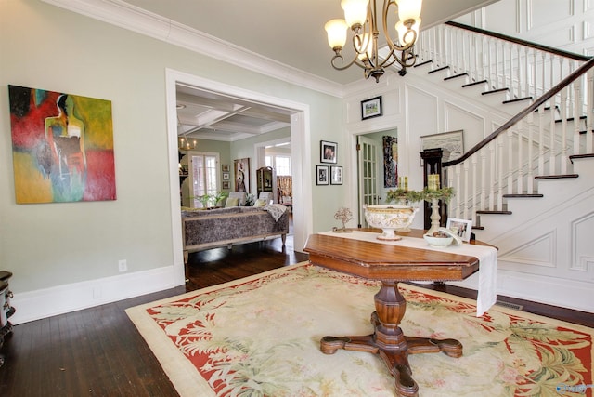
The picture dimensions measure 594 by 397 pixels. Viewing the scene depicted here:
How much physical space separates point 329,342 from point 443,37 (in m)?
4.47

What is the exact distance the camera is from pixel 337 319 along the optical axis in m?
2.12

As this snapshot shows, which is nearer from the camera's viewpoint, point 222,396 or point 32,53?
point 222,396

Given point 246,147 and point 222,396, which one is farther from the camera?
point 246,147

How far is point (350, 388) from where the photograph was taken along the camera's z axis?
1.39 metres

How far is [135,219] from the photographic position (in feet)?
8.93

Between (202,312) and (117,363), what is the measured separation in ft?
2.35

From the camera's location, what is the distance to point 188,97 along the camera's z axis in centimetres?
495

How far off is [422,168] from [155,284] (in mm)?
3783

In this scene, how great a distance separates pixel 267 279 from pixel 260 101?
7.83 ft

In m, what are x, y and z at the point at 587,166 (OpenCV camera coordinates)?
(2.39, -0.26, 2.20)

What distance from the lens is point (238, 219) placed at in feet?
14.5

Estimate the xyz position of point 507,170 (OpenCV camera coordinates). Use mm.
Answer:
(2519, -334, 3199)

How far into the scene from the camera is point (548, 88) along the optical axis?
3.50 m

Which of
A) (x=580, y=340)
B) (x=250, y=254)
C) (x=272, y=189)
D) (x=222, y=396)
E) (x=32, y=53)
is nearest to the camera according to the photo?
(x=222, y=396)

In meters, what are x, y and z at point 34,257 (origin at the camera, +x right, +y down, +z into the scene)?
(-2.21, 0.49, 2.25)

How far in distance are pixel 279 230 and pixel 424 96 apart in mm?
3200

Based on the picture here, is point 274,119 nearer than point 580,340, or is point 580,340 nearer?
point 580,340

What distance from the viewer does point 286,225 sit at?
198 inches

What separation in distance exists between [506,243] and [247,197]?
19.4 feet

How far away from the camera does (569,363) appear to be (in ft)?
5.08

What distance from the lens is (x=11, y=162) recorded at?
215 centimetres

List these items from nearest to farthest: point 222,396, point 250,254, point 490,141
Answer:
point 222,396, point 490,141, point 250,254
